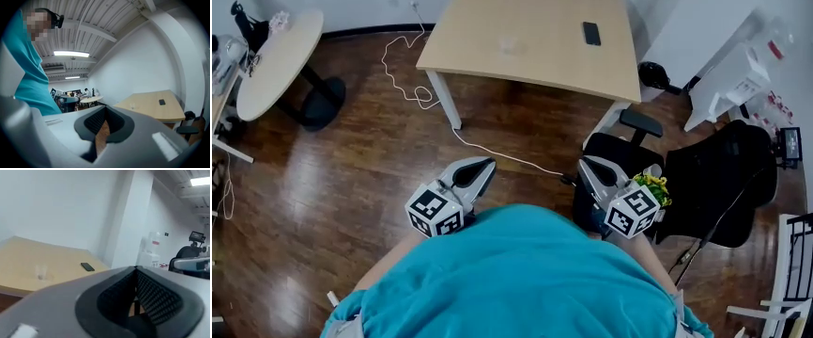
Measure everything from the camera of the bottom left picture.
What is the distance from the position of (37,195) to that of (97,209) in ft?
2.793

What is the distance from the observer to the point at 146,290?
10.0 centimetres

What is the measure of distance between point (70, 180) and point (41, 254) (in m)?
0.994

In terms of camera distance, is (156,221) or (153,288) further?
(156,221)

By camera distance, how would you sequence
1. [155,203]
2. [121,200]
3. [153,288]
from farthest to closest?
[155,203] > [121,200] > [153,288]

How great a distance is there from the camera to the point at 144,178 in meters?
1.438

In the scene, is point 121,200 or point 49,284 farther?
point 121,200

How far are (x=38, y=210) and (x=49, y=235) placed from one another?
33.2cm

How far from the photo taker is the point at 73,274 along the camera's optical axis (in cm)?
80.9

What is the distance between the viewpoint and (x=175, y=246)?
3005 mm

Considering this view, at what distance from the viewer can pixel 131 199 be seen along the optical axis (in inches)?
57.44

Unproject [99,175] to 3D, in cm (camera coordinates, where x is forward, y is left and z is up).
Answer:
(131.1, 14.2, 116.3)

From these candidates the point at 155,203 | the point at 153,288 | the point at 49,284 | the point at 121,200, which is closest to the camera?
the point at 153,288

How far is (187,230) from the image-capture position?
3251 mm

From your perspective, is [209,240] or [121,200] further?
[209,240]

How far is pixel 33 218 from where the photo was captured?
3.882 ft

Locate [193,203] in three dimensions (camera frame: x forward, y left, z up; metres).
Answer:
(2.895, -3.509, 1.781)

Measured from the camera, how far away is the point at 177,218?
2.684 meters

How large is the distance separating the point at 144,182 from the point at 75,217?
1.341 meters

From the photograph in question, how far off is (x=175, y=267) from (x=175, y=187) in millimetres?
3285

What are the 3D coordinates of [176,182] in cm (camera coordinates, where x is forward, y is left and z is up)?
(205.4, -204.1, 196.7)

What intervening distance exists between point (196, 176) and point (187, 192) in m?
0.626

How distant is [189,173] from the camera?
1.458 meters
